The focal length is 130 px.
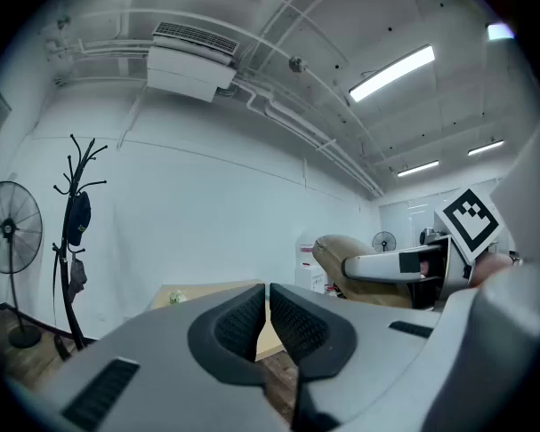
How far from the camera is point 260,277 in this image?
64.51 inches

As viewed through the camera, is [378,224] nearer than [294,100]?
No

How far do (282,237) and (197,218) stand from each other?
1.17 metres

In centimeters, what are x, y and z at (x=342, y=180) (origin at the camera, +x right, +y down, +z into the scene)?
(208.2, -101.1, 352.9)

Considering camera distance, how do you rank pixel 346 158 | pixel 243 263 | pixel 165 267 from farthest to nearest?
pixel 346 158 → pixel 243 263 → pixel 165 267

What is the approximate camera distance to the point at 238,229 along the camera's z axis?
1.60 metres

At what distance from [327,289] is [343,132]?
387.0 centimetres

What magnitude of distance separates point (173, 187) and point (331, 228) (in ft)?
9.34

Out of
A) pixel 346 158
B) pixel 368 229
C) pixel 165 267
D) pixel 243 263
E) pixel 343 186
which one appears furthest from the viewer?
pixel 368 229

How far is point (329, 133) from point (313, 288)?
3.23 meters

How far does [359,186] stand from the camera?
435.5cm

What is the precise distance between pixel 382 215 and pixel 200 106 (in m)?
6.50

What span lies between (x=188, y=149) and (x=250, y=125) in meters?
1.15

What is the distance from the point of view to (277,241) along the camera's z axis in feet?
6.20

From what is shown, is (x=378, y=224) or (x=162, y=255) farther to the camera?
(x=378, y=224)

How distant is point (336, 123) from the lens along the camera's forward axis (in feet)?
9.40

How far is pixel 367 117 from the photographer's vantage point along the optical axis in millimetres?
2507

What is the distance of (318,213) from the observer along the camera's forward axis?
254.1 cm

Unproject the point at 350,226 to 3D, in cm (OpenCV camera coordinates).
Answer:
(218.4, 26.9, 331.9)

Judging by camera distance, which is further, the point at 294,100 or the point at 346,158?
the point at 346,158

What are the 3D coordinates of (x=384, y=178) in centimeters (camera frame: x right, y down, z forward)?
(462.7, -154.8, 440.0)

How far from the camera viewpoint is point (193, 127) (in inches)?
58.05

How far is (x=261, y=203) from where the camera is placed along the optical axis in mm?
1857
